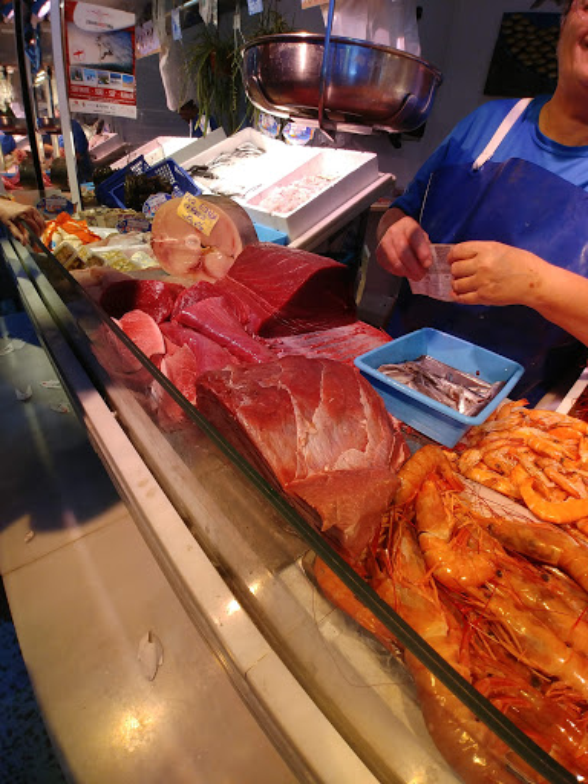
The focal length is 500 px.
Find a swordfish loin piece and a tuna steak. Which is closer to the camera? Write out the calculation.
Swordfish loin piece: pixel (311, 440), depth ≈ 56.6 cm
Tuna steak: pixel (294, 290), depth ≈ 91.1 cm
Comparison: 56.6 < 91.1
Closer to the camera: swordfish loin piece
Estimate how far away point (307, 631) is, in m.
0.443
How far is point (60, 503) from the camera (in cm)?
84.1
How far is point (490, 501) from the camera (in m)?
0.585
